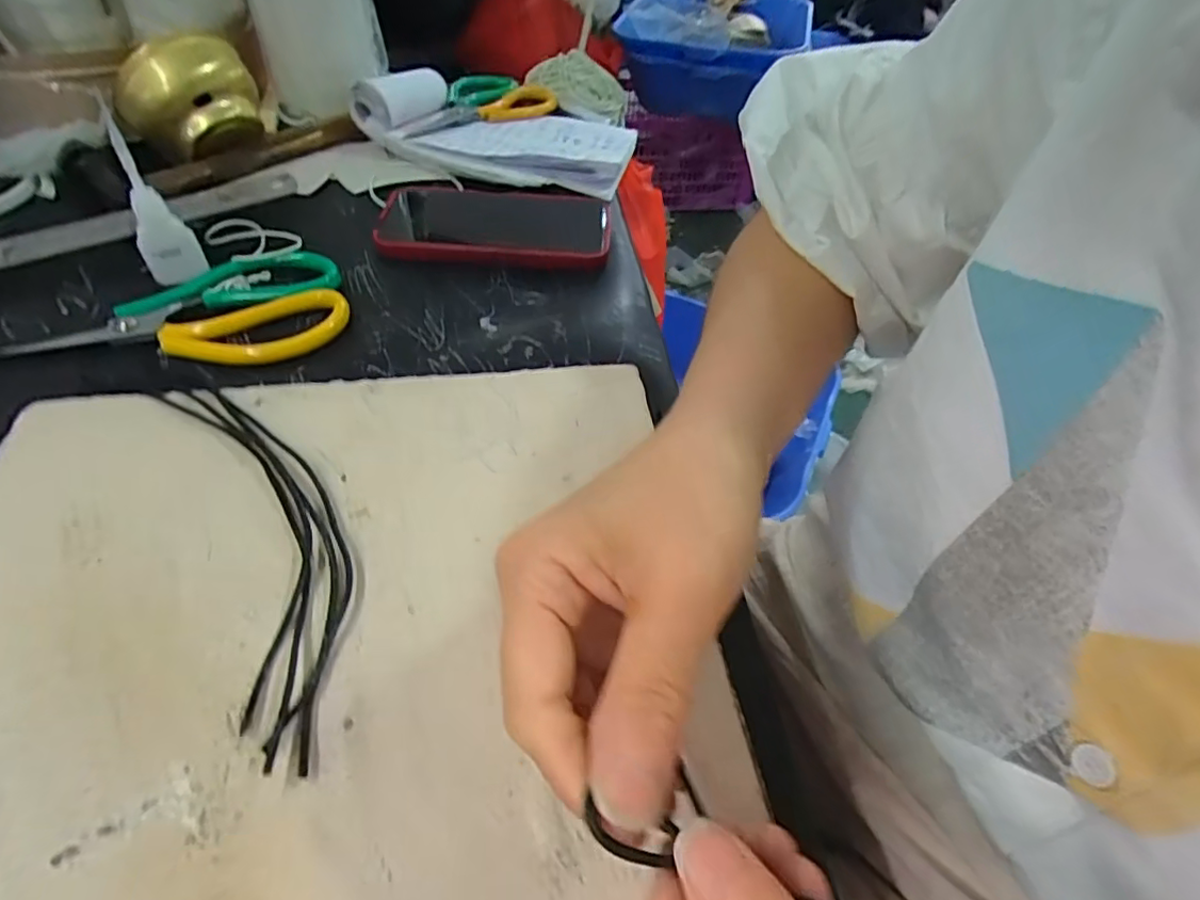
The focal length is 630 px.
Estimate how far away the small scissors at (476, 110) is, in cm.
59.0
